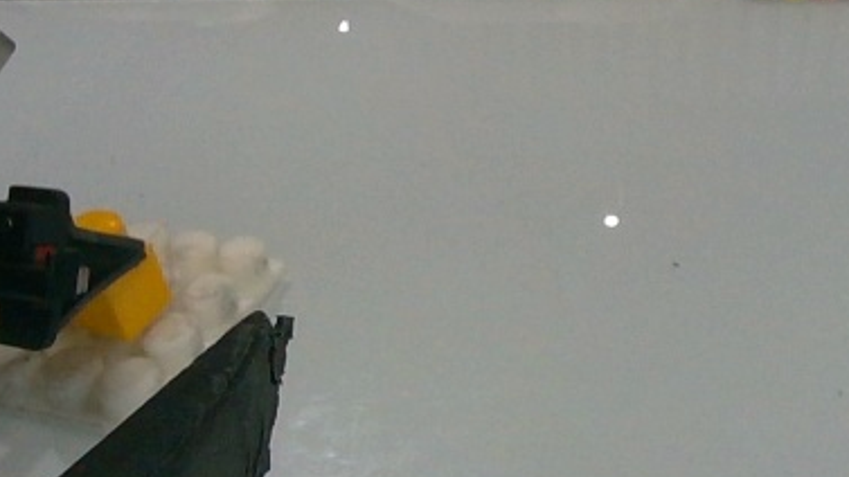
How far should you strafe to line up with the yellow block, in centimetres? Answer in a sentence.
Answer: The left/right gap between the gripper fingers and the yellow block measures 20.6 cm left.
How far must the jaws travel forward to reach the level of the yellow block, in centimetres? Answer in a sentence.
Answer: The forward distance from the fingertips along the tool axis to the yellow block is 24.6 cm.
